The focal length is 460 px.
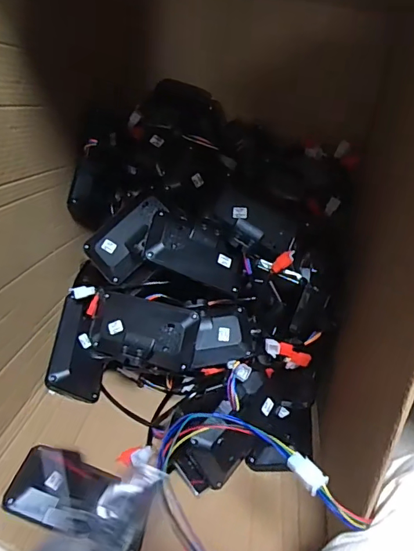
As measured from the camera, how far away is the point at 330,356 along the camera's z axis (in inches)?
28.66

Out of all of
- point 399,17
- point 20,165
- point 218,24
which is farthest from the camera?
point 218,24

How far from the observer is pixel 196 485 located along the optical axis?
0.623m

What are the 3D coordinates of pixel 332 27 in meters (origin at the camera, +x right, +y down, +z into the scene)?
(0.196, -0.388, 0.696)

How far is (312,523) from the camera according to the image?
581mm

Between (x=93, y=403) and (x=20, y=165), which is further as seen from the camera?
(x=93, y=403)

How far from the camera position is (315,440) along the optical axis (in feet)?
2.229

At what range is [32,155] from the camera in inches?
22.11

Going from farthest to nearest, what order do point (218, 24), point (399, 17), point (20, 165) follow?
1. point (218, 24)
2. point (399, 17)
3. point (20, 165)

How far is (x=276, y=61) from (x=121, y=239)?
38.9 cm

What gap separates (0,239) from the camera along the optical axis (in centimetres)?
54.5

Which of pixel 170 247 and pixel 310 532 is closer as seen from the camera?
pixel 310 532

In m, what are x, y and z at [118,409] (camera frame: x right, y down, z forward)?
(-0.137, 0.203, 0.721)

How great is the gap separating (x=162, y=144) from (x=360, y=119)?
32.1 cm

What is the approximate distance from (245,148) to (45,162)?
342 mm

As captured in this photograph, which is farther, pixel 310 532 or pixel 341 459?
pixel 341 459

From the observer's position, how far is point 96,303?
0.715 meters

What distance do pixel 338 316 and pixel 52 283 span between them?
1.461 ft

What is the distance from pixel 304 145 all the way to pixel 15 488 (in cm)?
63.4

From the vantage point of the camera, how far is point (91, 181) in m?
0.704

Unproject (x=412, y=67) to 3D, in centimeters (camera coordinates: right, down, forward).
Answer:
(30.5, -31.0, 66.8)

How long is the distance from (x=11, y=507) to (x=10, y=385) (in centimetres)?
14.2

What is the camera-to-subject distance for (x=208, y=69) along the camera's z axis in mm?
756
